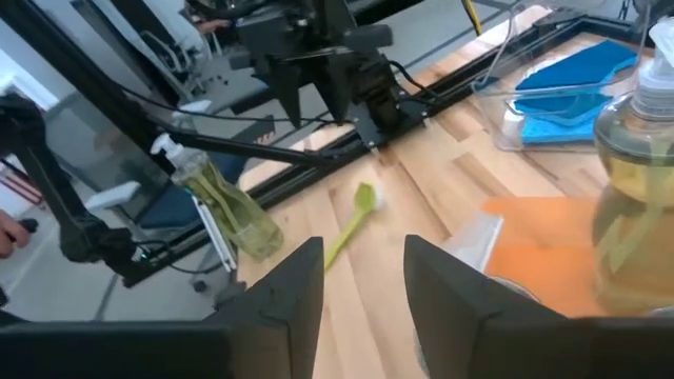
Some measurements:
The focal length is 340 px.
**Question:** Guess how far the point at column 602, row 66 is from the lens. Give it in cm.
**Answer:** 48.6 cm.

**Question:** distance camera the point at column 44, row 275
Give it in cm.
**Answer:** 319.2 cm.

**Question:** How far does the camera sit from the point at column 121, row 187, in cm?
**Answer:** 136.5 cm from the camera.

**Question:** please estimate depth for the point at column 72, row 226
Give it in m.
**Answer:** About 0.627 m.

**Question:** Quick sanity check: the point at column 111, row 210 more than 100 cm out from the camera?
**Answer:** yes

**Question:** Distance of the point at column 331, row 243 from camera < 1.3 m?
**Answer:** yes

